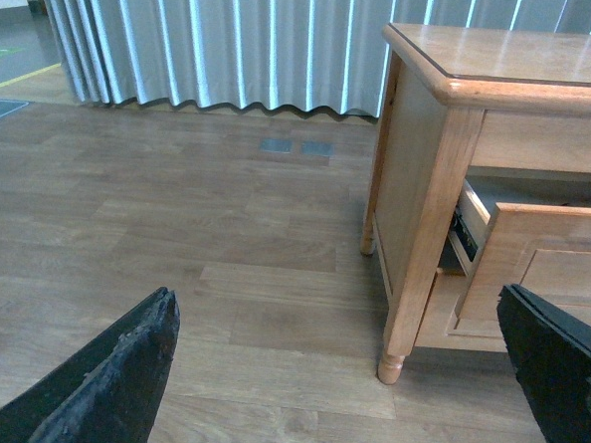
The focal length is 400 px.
The range from the camera to the spot at (108, 257) is 96 cm.
The picture puts the spot at (289, 321) at a depth of 80 cm.
In camera coordinates, the spot at (238, 200) has a depth of 121 cm.
